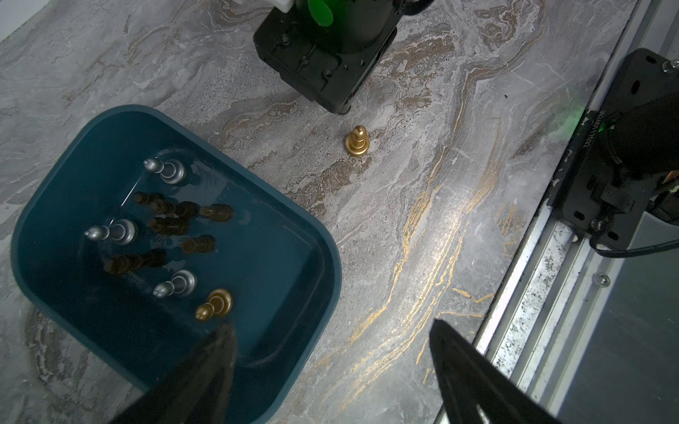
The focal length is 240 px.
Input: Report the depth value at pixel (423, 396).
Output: 223 millimeters
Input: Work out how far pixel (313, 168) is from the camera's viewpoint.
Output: 249 millimeters
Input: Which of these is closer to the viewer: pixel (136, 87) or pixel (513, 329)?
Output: pixel (513, 329)
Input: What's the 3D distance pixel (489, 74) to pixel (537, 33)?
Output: 71 millimeters
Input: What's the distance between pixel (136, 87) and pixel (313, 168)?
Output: 215 millimeters
